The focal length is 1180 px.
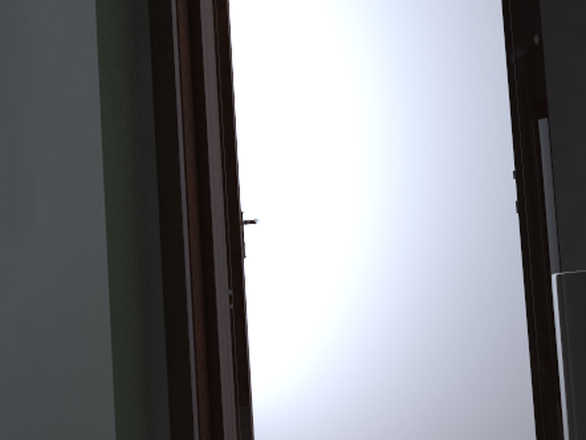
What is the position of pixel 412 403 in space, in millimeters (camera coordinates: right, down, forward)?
(407, 622, 3986)

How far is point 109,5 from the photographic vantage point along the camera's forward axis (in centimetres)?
254

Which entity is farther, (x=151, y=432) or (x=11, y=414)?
(x=151, y=432)

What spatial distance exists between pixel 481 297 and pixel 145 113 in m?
1.68

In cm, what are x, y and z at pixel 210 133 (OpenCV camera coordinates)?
(-19, -20, 265)

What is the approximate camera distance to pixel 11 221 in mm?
2165

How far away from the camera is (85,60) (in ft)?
7.99

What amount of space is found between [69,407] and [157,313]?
1.17ft

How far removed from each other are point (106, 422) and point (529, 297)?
34.9 inches

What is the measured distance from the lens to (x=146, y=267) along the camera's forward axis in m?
2.60

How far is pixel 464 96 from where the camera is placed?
396 cm

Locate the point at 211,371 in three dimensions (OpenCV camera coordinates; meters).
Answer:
(-0.18, 0.33, 2.61)

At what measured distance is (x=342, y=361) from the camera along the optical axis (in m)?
4.09

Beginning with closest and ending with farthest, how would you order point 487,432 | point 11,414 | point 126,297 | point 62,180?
point 11,414, point 62,180, point 126,297, point 487,432

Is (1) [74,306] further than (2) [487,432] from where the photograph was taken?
No

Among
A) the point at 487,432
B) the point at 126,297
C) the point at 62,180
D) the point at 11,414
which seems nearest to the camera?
the point at 11,414

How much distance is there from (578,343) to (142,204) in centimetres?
169

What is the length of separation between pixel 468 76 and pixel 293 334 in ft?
3.58

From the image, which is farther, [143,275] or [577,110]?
[143,275]

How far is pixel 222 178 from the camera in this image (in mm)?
2682

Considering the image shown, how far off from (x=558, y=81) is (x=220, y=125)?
0.82m

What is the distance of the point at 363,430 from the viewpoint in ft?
13.3

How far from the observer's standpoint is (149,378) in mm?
2568
